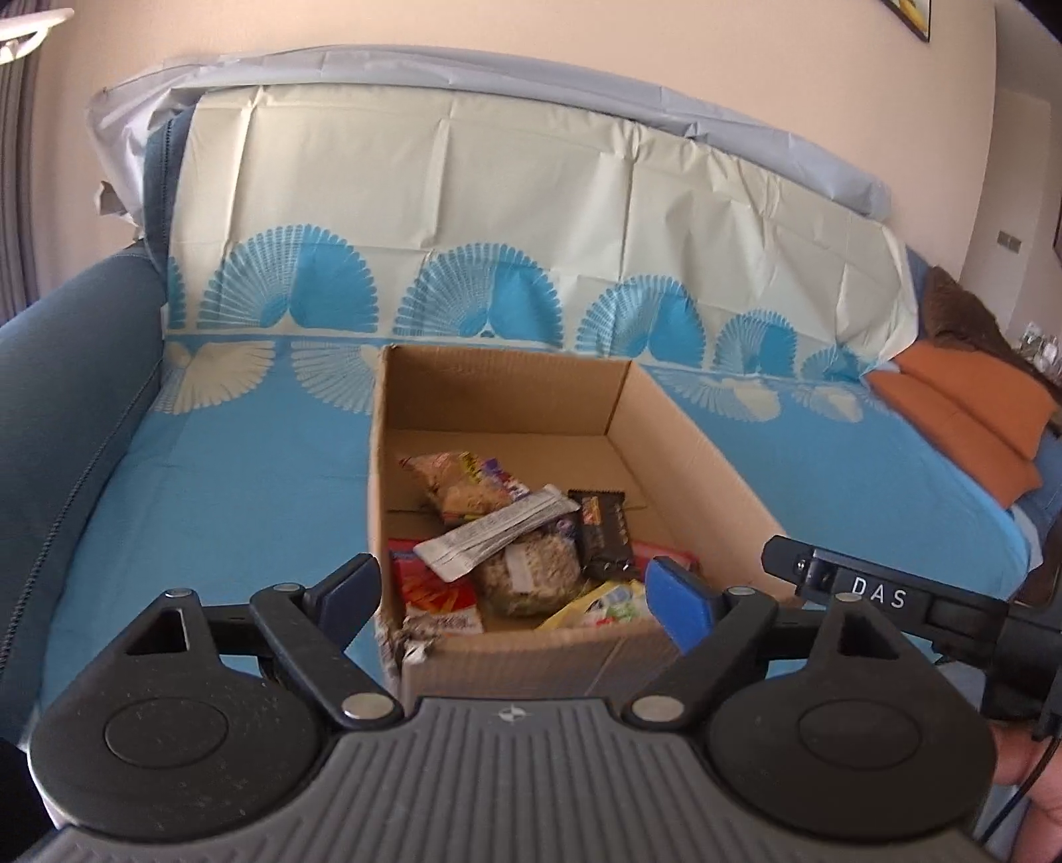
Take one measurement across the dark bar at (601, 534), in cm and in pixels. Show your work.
True size ≈ 4.8 cm
Edges: (575, 539), (628, 530)
Size in pixels = √((628 - 575)² + (539 - 530)²) = 54 px
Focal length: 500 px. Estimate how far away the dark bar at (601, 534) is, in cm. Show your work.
Distance = focal length · true size / size in pixels = 500 · 4.8 / 54 = 44.4 cm
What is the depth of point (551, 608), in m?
0.345
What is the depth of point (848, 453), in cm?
74.5
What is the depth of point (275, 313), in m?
0.632
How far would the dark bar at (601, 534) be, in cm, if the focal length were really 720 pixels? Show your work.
Distance = focal length · true size / size in pixels = 720 · 4.8 / 54 = 64.0 cm
